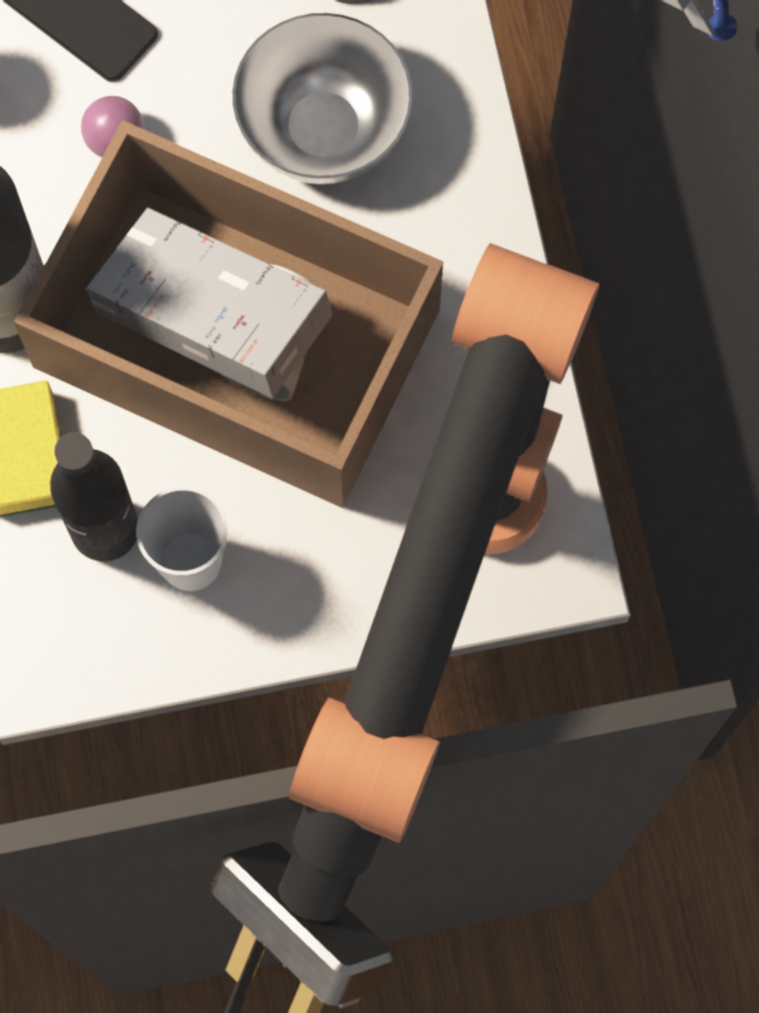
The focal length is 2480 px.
Question: From the camera, how far is the cup at x=183, y=536?
1: 3.29m 2: 2.13m
Answer: 2

Question: Tell me how far into the scene the box at x=210, y=302 sits, measured from the camera.
1: 1.09m 2: 2.06m
Answer: 2

Question: depth from camera for the bottle at x=93, y=500
1: 0.45m 2: 0.94m 3: 1.97m
Answer: 3

Question: How far are the bottle at x=93, y=500 and the surface at x=87, y=58 from each other?
1: 0.83m 2: 1.42m 3: 0.48m 4: 0.28m
Answer: 3

Question: how far apart the box at x=210, y=302 and the bowl at x=322, y=97
1: 0.28m 2: 0.18m
Answer: 1

Question: Which is the more distant of the surface at x=663, y=170 and the surface at x=19, y=228?
1: the surface at x=19, y=228 2: the surface at x=663, y=170
Answer: 2

Question: Determine whether the bowl at x=322, y=97 or the surface at x=527, y=382 is closer to the camera.
1: the surface at x=527, y=382 2: the bowl at x=322, y=97
Answer: 1

